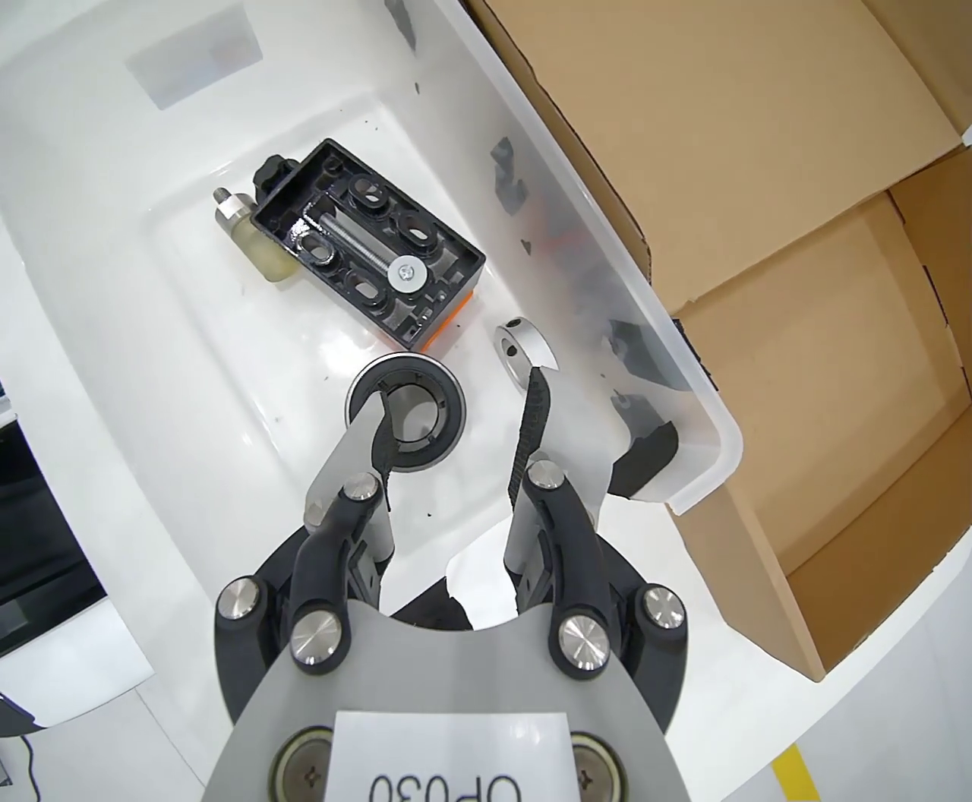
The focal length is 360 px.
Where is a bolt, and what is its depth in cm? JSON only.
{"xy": [250, 231], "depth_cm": 19.7}
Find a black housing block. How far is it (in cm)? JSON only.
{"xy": [370, 261], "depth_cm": 18.4}
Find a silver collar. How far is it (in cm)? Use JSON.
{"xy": [523, 348], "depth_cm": 18.1}
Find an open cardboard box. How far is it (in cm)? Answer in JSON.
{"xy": [759, 190], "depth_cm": 18.0}
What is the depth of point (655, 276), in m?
0.173
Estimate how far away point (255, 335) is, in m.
0.215
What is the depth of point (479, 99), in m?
0.150
